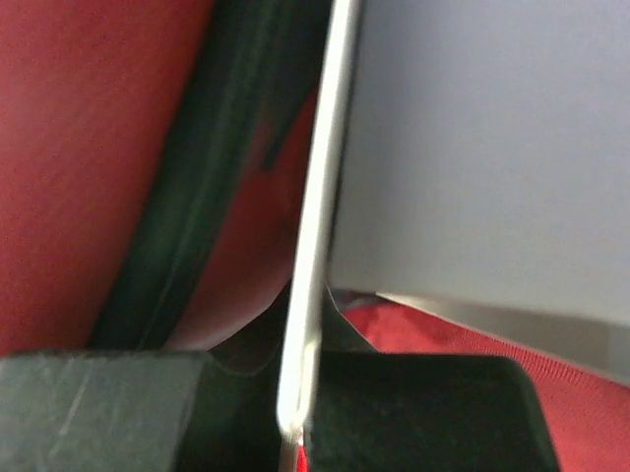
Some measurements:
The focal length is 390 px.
Q1. Looking at this photo, what's the depth of pixel (203, 380)? Use mm.
A1. Roughly 34 millimetres

Q2. Tell me the distance between the camera and pixel (513, 390). Use mm.
A2. Roughly 31 millimetres

Q3. What's the distance to pixel (494, 398) from the camera position? Use mm.
A3. Roughly 31 millimetres

Q4. Check whether the distance from the camera to pixel (194, 405) is below 60 millimetres. Yes or no?
A4. Yes

Q5. How far into the scene is pixel (362, 402), counting from the camera? Use mm.
A5. Roughly 31 millimetres

